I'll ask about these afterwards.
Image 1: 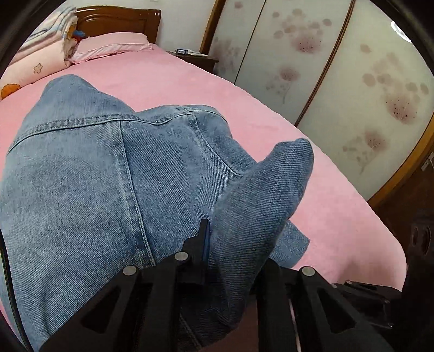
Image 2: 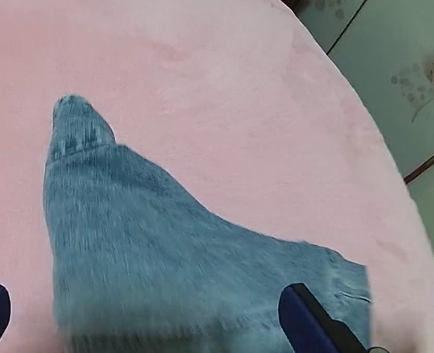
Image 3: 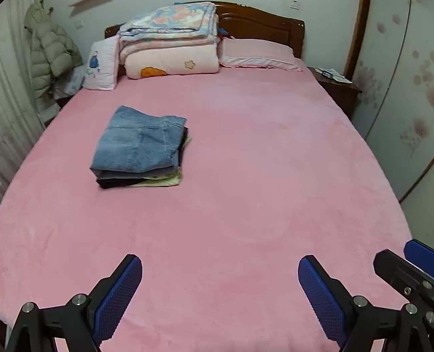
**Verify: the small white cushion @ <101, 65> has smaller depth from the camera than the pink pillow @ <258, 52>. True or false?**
true

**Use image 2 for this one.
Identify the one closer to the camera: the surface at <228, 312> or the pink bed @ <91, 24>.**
surface at <228, 312>

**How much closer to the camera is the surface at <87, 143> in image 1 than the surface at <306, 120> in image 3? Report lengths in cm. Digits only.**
77.8

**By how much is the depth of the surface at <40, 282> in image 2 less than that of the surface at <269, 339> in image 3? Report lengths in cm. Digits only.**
9.5

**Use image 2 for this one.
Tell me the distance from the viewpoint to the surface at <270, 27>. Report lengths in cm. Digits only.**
62.8

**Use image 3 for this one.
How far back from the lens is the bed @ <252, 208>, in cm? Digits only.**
54.4

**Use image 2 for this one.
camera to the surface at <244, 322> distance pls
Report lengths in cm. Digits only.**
18.9

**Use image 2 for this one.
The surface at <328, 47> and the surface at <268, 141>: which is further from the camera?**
surface at <328, 47>

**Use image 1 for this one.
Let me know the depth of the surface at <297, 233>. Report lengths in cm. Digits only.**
15.3

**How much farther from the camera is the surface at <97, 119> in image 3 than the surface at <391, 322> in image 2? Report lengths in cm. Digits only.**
56.2

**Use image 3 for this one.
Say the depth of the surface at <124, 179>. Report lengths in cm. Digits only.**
59.7

